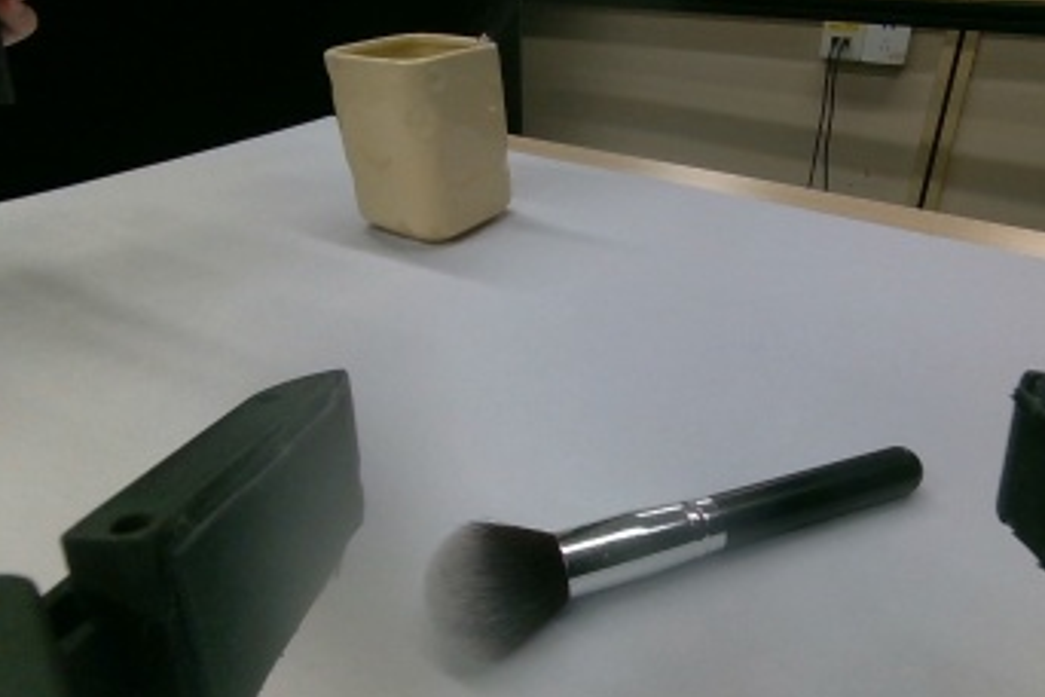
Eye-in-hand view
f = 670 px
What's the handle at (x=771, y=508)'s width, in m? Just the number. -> 0.015
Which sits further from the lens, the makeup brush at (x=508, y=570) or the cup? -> cup
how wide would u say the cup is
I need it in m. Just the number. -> 0.099
